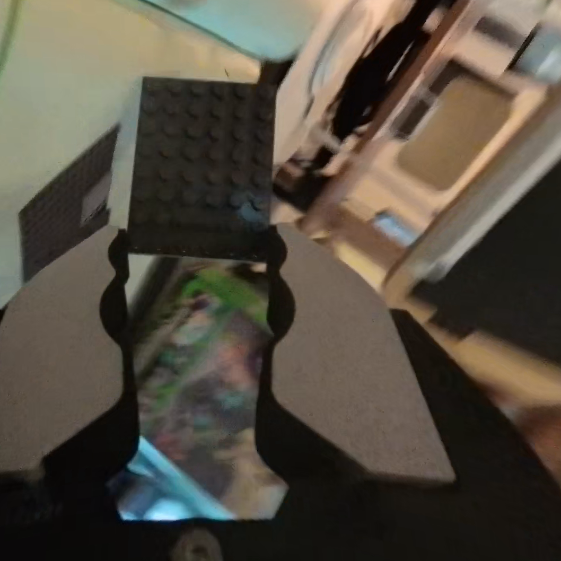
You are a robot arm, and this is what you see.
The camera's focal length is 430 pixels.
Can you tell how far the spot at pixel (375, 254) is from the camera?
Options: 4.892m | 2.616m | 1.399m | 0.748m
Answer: 2.616m
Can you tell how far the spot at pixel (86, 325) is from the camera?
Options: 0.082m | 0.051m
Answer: 0.082m
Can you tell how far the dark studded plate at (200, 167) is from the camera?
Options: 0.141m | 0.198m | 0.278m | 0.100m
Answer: 0.141m
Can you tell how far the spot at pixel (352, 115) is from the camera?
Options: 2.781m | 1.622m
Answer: 1.622m
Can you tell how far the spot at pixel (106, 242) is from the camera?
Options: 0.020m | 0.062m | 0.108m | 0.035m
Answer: 0.108m
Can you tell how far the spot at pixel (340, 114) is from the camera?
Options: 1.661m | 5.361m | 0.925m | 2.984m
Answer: 1.661m
